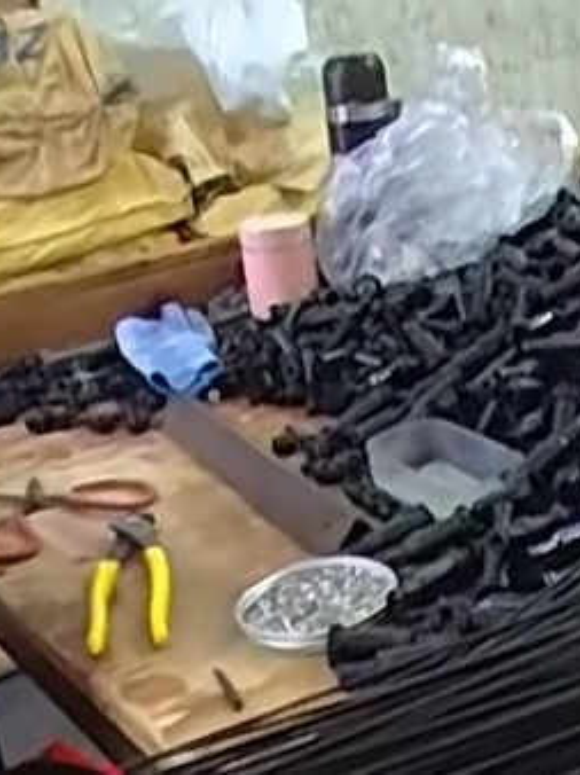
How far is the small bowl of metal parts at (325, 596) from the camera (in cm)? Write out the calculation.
Opposite edges: (250, 641), (381, 562)
Real span parallel to the image plane ~ 8.9 cm
Span in the image = sqrt((381 - 250)**2 + (641 - 562)**2) = 153 px
Focal length ~ 1360 px
Depth = focal length * real span / span in the image = 1360 * 8.9 / 153 = 79.1 cm
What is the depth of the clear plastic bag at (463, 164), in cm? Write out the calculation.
Opposite edges: (495, 96), (329, 282)
Real span parallel to the image plane ~ 23.0 cm
Span in the image = sqrt((495 - 329)**2 + (282 - 96)**2) = 249 px
Depth = focal length * real span / span in the image = 1360 * 23.0 / 249 = 125.6 cm
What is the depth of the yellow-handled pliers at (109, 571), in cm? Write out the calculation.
Opposite edges: (111, 524), (105, 652)
Real span parallel to the image plane ~ 8.0 cm
Span in the image = sqrt((111 - 105)**2 + (652 - 524)**2) = 128 px
Depth = focal length * real span / span in the image = 1360 * 8.0 / 128 = 85.0 cm
